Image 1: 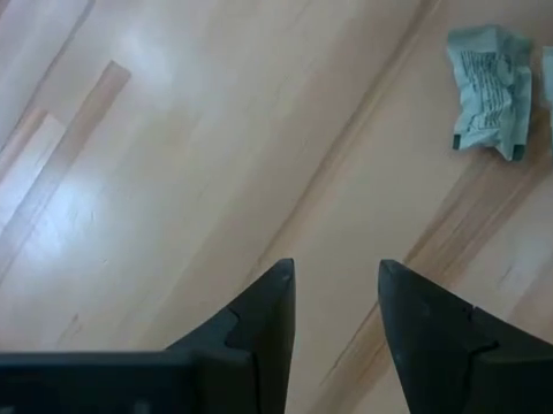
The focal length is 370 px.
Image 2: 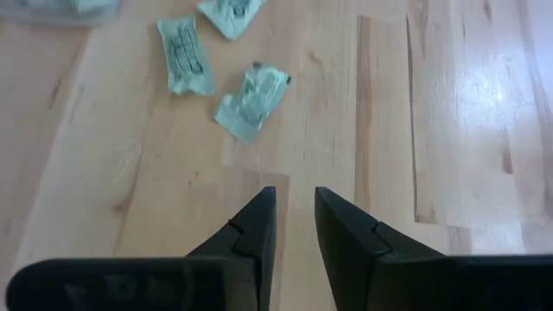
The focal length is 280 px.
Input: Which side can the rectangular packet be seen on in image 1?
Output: Right
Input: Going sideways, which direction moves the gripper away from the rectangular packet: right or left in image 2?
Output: Right
